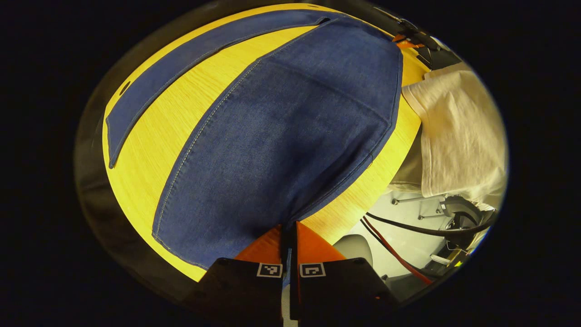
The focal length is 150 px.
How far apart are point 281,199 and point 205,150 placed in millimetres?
101

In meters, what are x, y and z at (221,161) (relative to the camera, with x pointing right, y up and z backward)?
(-0.072, 0.008, -0.139)

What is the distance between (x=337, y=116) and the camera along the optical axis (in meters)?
0.15

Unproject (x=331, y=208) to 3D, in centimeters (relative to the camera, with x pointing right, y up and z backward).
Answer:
(4.4, -5.0, -14.8)

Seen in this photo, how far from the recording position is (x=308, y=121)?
0.481 ft

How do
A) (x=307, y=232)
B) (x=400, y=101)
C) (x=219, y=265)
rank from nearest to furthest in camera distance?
(x=219, y=265), (x=307, y=232), (x=400, y=101)

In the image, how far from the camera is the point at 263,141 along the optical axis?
0.14 m

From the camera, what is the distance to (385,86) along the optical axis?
157 millimetres

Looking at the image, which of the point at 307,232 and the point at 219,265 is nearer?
the point at 219,265

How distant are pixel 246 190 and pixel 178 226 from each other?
117 mm

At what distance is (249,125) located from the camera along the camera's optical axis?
5.60 inches

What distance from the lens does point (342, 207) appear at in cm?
14.9

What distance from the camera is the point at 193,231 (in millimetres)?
133

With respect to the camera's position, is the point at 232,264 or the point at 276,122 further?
the point at 276,122

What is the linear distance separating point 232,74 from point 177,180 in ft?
0.54

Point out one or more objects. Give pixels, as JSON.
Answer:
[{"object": "yellow wooden table", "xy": [150, 145]}]

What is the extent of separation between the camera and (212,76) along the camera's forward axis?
138mm

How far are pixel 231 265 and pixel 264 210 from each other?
80mm
